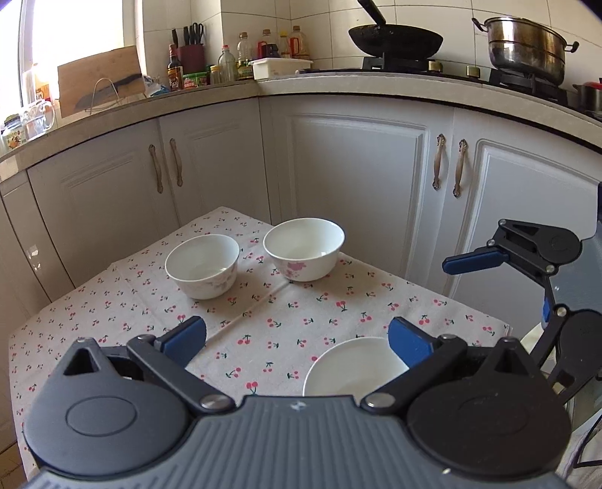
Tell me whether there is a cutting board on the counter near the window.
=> Yes, there is.
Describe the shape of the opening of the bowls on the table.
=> The bowls have round openings.
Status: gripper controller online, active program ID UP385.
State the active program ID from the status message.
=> UP385
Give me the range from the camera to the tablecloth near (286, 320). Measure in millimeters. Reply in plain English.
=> Looking through the camera, the tablecloth near (286, 320) is about 337 millimeters away.
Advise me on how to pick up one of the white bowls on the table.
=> Grip the rim gently and keep it level.
